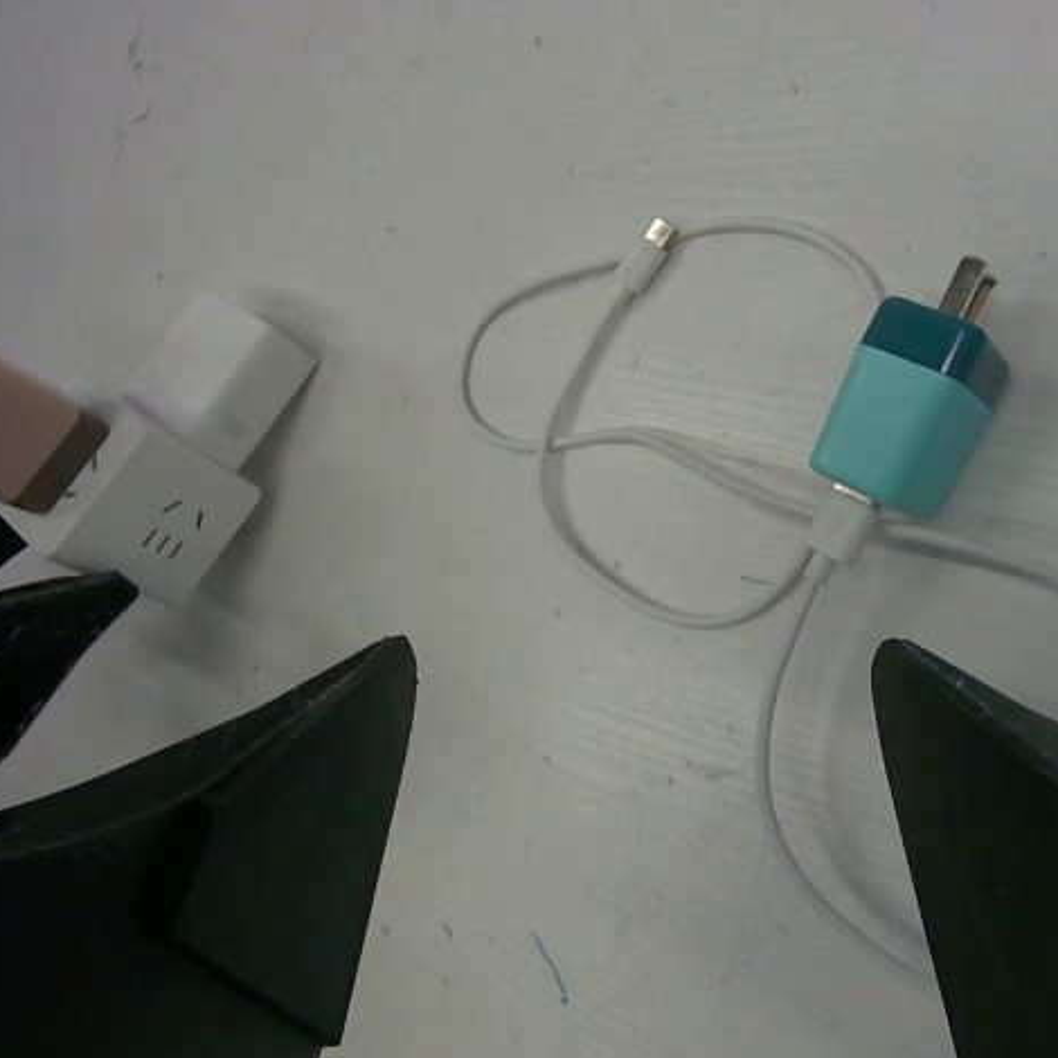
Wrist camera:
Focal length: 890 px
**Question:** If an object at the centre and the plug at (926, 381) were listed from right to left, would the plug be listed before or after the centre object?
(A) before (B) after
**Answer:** (A) before

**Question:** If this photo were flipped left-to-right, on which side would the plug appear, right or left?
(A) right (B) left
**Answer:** (B) left

